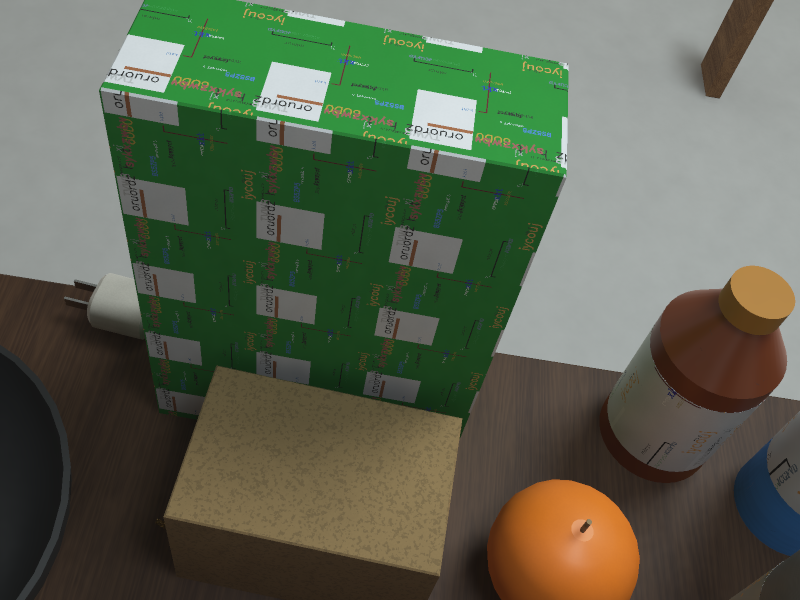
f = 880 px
[request] Estimate, in the real 3D scene, the distance from the bottle at pixel 698,375 to the point at 10,59.
[reply] about 1.576 m
[request] Work out whether the bottle at pixel 698,375 or the charger at pixel 112,305 is the more distant one.
[reply] the charger
[request] quick check: the point at 10,59 or the box at pixel 327,199 closer to cam?
[reply] the box at pixel 327,199
[request] Is the point at 472,142 more remote from the camera than the point at 787,375? Answer yes or no.
[reply] no
[request] Give me the depth of the point at 452,446.
[reply] about 0.400 m
